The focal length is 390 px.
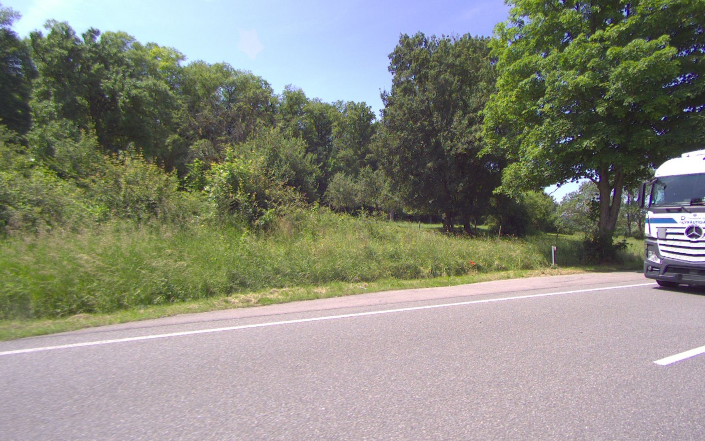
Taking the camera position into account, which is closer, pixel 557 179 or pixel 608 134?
pixel 608 134

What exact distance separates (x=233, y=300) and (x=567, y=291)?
7884 millimetres

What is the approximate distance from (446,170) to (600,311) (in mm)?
20098

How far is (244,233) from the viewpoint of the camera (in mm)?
12317

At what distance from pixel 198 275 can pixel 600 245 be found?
19.0 m

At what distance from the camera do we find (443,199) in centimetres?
3145

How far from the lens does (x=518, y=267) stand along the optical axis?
51.8 ft

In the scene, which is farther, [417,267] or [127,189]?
[417,267]

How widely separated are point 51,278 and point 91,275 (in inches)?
27.9

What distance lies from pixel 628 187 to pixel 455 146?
1190 cm

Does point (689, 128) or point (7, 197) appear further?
point (689, 128)

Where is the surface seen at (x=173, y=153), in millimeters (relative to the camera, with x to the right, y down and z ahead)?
(-23063, -8251, 50478)

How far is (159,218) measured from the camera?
448 inches

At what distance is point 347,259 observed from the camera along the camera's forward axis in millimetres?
13230

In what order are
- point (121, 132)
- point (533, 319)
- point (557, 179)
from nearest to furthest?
point (533, 319) → point (557, 179) → point (121, 132)

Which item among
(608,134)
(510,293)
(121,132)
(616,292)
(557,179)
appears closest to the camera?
(510,293)

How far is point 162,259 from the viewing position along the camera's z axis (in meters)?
9.66

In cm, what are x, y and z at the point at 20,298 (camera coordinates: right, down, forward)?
(-662, 149, 772)

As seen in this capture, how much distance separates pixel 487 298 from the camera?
8.51 meters

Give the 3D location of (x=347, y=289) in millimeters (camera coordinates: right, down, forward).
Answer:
(-129, 1573, 9238)

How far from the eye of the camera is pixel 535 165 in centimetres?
1904

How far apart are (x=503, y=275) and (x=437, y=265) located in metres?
2.82

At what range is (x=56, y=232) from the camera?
9132mm
